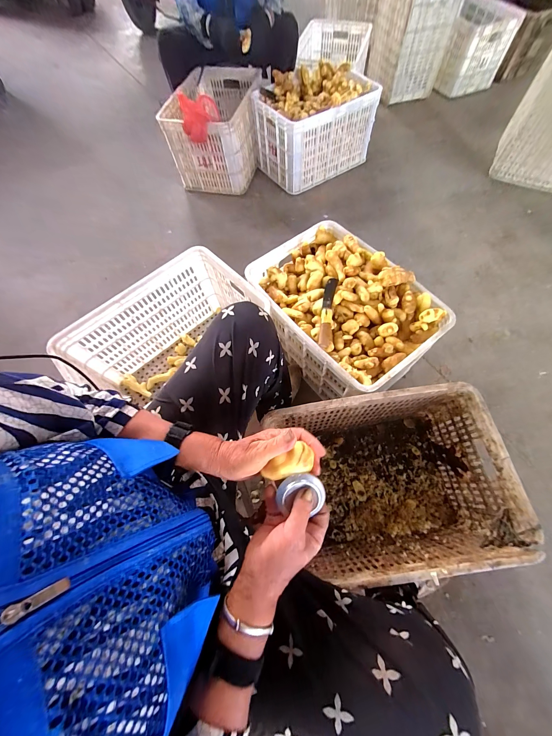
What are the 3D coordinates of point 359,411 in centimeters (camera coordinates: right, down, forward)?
(22.6, 12.0, 68.0)

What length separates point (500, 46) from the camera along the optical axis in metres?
1.616

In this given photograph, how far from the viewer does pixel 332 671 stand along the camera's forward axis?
0.289 m

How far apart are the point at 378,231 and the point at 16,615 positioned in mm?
1438

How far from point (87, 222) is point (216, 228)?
27.21 inches

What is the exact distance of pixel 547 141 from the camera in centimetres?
118.7

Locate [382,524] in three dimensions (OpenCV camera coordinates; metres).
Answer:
(0.304, 0.450, 0.704)

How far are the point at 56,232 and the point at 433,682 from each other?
2.057 metres

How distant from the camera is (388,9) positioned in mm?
1645

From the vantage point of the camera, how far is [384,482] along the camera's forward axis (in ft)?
2.497

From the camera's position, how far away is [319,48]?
168.7cm

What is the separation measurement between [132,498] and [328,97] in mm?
1755

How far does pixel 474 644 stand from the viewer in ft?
1.987

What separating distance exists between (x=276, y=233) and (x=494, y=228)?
1015 mm

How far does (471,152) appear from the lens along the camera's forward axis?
150.8cm

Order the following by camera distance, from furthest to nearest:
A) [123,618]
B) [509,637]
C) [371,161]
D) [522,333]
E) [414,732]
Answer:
[371,161] → [522,333] → [509,637] → [414,732] → [123,618]

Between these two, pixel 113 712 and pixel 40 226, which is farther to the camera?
pixel 40 226

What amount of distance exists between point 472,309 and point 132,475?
128.7 centimetres

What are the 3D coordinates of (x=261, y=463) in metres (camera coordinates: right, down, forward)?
(-0.017, 0.122, 0.324)

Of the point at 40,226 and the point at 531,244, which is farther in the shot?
the point at 40,226

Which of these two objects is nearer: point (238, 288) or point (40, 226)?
point (238, 288)

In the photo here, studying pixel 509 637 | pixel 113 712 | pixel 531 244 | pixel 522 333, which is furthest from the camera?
pixel 531 244

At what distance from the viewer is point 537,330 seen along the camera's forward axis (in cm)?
97.7
